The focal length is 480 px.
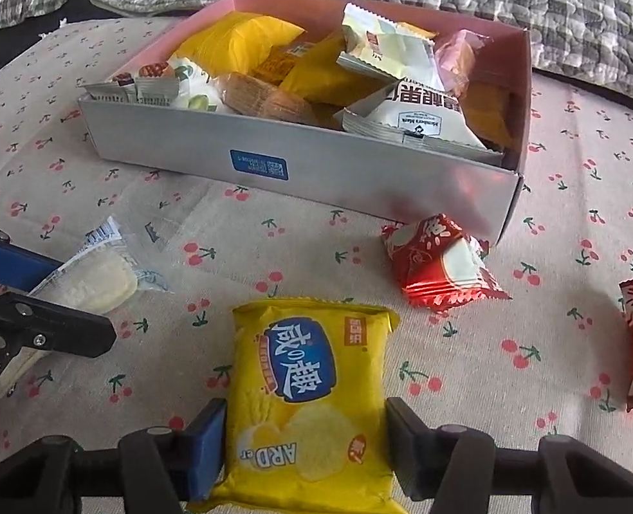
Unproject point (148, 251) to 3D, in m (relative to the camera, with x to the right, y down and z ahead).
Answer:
(-0.085, -0.004, 0.234)

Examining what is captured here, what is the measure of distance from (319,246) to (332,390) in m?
0.105

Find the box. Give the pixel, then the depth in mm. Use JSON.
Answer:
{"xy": [342, 177], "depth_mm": 231}

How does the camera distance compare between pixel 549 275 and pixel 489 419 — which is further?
pixel 549 275

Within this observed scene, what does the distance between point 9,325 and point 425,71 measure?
233 mm

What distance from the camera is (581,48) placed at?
0.323m

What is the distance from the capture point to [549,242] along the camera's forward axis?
22.9cm

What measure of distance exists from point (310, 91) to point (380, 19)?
7.3 cm

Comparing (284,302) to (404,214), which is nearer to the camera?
(284,302)

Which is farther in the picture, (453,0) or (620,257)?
(453,0)

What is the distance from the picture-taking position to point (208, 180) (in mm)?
268

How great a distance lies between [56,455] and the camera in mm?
75

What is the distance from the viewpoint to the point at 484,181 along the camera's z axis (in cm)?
20.0

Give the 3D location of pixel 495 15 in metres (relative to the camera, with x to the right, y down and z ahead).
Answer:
(0.151, -0.208, 0.350)

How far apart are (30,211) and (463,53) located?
0.304 m

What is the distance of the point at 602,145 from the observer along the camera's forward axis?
0.946 feet

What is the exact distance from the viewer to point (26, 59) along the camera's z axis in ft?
1.489

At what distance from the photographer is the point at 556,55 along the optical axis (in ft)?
1.089

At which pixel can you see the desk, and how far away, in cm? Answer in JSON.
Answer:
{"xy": [632, 184], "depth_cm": 26.2}

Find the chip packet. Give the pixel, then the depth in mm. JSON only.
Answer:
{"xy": [310, 409], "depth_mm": 131}

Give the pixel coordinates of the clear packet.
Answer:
(98, 280)
